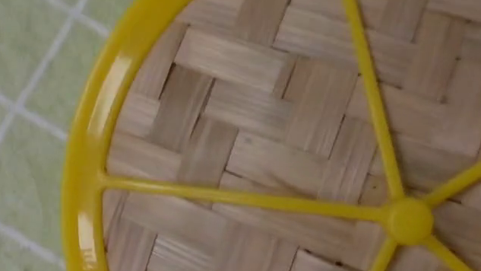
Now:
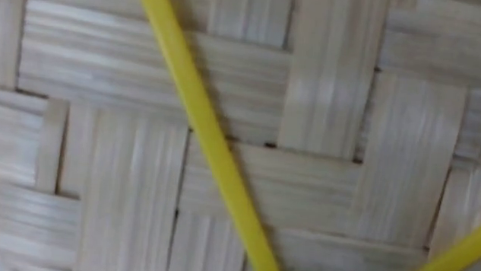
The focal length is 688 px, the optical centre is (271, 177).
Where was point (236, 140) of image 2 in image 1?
[382, 82]
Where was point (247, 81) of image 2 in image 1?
[391, 56]
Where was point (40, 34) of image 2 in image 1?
[290, 22]
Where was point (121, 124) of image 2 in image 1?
[323, 68]
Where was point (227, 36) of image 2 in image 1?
[384, 33]
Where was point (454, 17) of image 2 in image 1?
out of view
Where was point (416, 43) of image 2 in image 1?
[478, 50]
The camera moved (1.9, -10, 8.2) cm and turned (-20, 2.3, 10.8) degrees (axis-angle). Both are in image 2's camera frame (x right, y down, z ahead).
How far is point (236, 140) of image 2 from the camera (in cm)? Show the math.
Same point in image 1: (382, 82)
Lens distortion: small
Without the rotation = (382, 82) rotated by (20, -2.3, -10.8) degrees = (319, -204)
Shift in y = -204 - 140 = -344 px
Pixels from centre = -204 - 177 = -381 px
Depth = (focal length × move down - pixels from centre × move ahead) / shift = (688 × (-10) - (-381) × 8.2) / (-344) = (-6880 - (-3124.2)) / (-344) = -3755.8 / (-344) = 10.9 cm
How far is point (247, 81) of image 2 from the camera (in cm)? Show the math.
Same point in image 1: (391, 56)
Lens distortion: small
Without the rotation = (391, 56) rotated by (20, -2.3, -10.8) degrees = (325, -239)
Shift in y = -239 - 81 = -320 px
Pixels from centre = -239 - 177 = -416 px
Depth = (focal length × move down - pixels from centre × move ahead) / shift = (688 × (-10) - (-416) × 8.2) / (-320) = (-6880 - (-3411.2)) / (-320) = -3468.8 / (-320) = 10.8 cm
